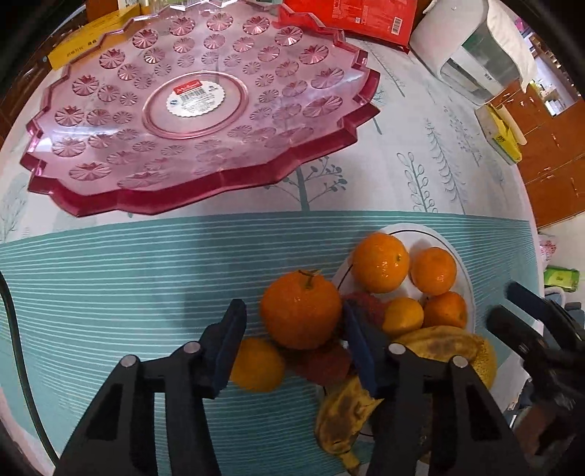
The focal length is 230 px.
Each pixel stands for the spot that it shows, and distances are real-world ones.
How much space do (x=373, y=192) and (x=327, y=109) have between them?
0.084 m

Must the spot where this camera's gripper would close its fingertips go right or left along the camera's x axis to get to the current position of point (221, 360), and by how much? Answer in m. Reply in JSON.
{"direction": "left", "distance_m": 0.026}

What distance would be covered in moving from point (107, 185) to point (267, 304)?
9.5cm

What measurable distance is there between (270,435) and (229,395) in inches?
1.77

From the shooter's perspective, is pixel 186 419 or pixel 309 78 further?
pixel 309 78

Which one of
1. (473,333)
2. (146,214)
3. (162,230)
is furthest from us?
(473,333)

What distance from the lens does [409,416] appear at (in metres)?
0.043

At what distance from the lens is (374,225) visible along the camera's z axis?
17.2 centimetres

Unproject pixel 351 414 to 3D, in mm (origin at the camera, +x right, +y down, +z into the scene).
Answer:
(37, 102, 107)

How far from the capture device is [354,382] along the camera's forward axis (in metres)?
0.114

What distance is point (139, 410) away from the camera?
45 mm

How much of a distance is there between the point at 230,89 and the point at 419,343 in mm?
253

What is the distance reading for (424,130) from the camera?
0.228m

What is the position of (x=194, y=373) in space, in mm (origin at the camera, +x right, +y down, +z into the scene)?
(-34, 44, 65)

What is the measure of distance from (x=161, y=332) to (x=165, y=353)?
1.4 centimetres

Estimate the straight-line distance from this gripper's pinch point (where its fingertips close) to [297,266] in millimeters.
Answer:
30

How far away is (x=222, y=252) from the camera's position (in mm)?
140

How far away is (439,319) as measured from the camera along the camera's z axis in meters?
0.140

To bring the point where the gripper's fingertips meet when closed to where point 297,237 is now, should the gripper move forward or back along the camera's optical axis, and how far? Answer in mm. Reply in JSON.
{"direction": "forward", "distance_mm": 24}

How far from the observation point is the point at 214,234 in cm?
14.1

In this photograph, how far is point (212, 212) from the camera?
14.3 cm

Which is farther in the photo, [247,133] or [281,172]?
[247,133]

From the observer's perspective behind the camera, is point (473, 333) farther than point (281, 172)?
Yes

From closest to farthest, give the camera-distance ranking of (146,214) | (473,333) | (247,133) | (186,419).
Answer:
(186,419), (146,214), (247,133), (473,333)

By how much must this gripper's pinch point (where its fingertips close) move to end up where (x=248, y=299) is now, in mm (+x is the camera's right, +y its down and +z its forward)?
(-26, -3, 7)

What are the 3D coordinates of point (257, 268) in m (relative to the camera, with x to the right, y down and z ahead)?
(-0.022, 0.013, 0.143)

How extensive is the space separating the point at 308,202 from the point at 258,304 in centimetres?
8.0
